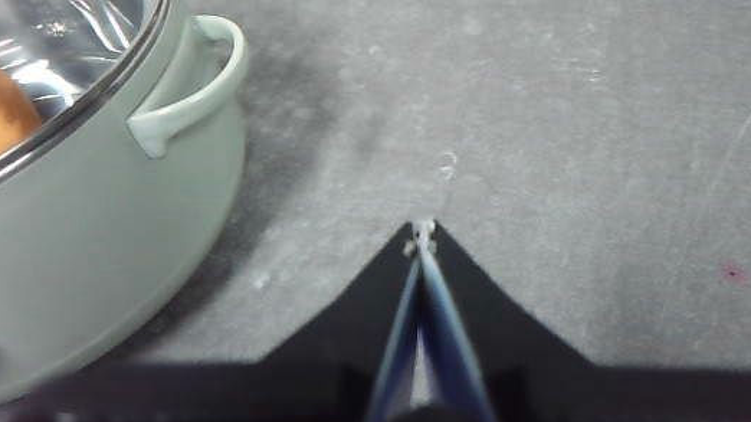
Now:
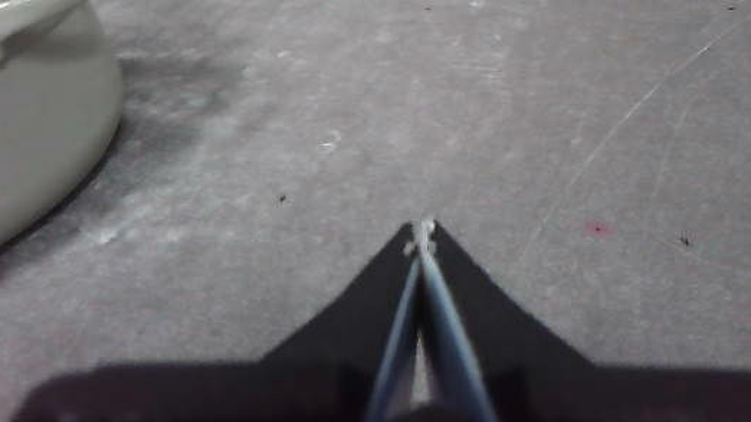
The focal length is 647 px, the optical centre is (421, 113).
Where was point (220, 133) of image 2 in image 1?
[337, 154]
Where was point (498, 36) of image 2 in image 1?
[592, 26]
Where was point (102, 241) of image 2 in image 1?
[258, 285]
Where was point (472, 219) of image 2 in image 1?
[608, 261]
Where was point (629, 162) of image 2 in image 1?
out of view
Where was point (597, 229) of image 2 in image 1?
[732, 274]
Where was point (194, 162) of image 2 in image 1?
[321, 190]
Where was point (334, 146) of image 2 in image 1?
[453, 170]
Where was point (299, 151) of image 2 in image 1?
[421, 177]
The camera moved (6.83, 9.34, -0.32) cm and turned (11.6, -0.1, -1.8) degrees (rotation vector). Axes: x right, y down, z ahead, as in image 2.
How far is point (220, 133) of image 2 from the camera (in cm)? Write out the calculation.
Match in image 1: (337, 154)
Lens distortion: small
Corrected for the turn = (337, 154) rotated by (-11.6, 0.1, 1.8) degrees = (332, 286)
Shift in y = 286 − 133 = 153 px
Pixels from centre = 286 − 113 = 173 px
Depth = (focal length × move down − pixels from centre × move ahead) ÷ shift = (647 × 9.34 − 173 × (-0.32)) ÷ 153 = (6042.98 − (-55.36)) ÷ 153 = 6098.34 ÷ 153 = 39.9 cm
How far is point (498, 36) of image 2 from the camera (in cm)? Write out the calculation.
Match in image 1: (592, 26)
Lens distortion: small
Corrected for the turn = (592, 26) rotated by (-11.6, 0.1, 1.8) degrees = (593, 163)
Shift in y = 163 − 36 = 127 px
Pixels from centre = 163 − 113 = 50 px
Depth = (focal length × move down − pixels from centre × move ahead) ÷ shift = (647 × 9.34 − 50 × (-0.32)) ÷ 127 = (6042.98 − (-16)) ÷ 127 = 6058.98 ÷ 127 = 47.7 cm
